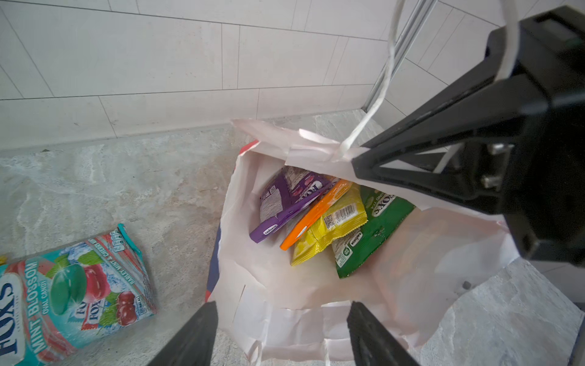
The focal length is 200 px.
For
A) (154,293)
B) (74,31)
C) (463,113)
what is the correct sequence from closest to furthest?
(463,113) < (154,293) < (74,31)

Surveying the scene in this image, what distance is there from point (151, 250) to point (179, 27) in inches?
14.69

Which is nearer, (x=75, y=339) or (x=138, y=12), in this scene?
(x=75, y=339)

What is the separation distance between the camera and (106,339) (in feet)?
0.796

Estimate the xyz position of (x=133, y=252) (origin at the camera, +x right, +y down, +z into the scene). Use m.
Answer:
(-0.211, 0.077, 0.288)

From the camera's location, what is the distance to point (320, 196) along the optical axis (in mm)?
237

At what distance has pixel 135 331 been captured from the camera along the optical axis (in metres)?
0.251

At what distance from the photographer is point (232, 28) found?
16.46 inches

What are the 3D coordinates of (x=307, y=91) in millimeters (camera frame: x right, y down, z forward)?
(76, -294, 627)

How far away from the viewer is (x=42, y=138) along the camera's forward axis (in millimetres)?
389

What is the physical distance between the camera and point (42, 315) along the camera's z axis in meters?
0.218

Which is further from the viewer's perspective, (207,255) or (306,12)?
(306,12)

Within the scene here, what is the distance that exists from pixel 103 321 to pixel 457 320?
527mm

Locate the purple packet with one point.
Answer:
[291,200]

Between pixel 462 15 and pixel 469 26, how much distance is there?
0.035 metres

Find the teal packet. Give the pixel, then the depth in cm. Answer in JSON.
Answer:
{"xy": [79, 291], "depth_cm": 23.5}

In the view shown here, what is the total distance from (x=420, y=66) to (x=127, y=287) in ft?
2.789

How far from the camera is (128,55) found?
369 millimetres

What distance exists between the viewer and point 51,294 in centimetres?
22.9
